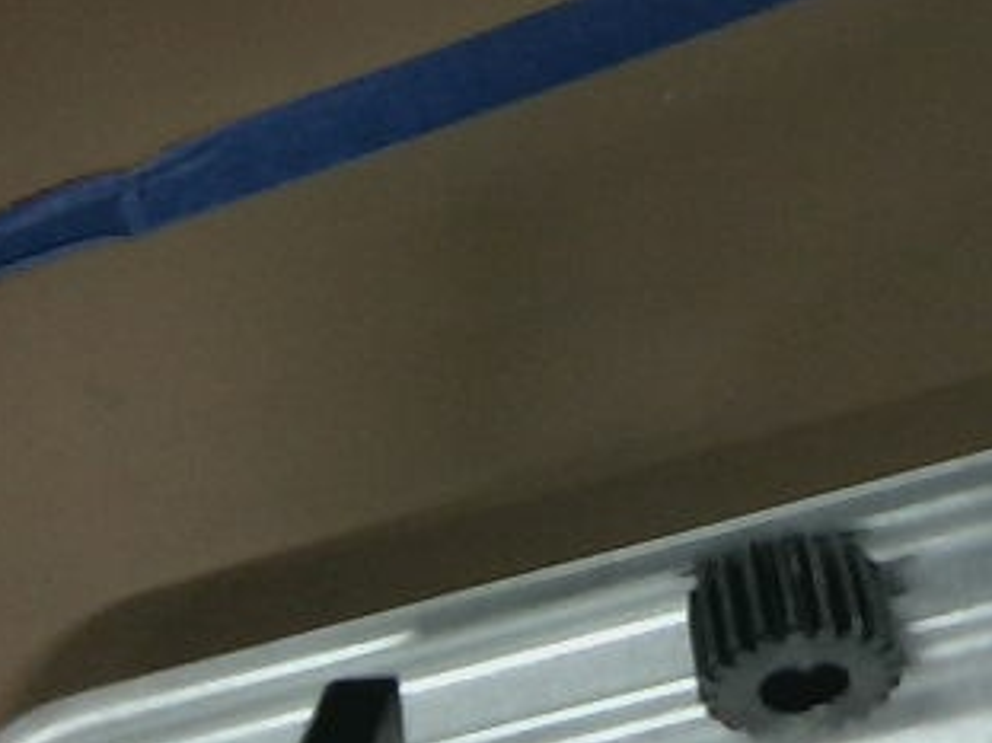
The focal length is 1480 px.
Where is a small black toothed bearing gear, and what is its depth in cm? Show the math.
Pixel: (789, 613)
Edges: (692, 648), (890, 615)
Size in pixels = sqrt((890 - 692)**2 + (648 - 615)**2) = 201 px
Real size ~ 2.1 cm
Depth = focal length * real size / size in pixels = 1480 * 2.1 / 201 = 15.5 cm
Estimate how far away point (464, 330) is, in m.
0.181
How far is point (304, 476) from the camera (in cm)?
18.1
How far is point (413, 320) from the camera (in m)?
0.182
